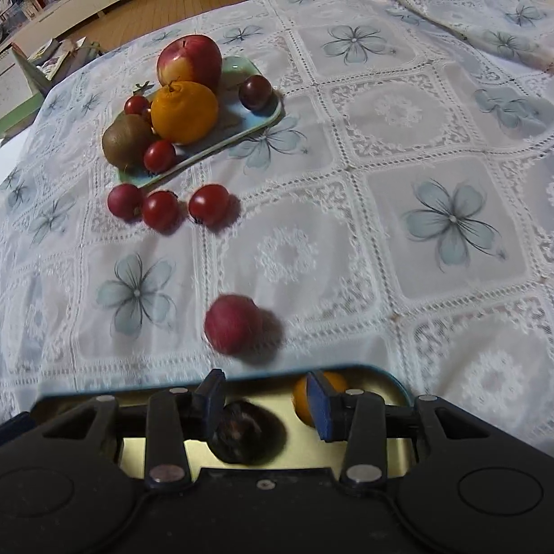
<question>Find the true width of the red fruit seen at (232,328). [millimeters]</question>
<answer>40 mm or so.</answer>
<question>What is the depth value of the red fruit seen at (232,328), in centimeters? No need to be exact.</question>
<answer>The camera is 22 cm from the red fruit seen at (232,328).</answer>
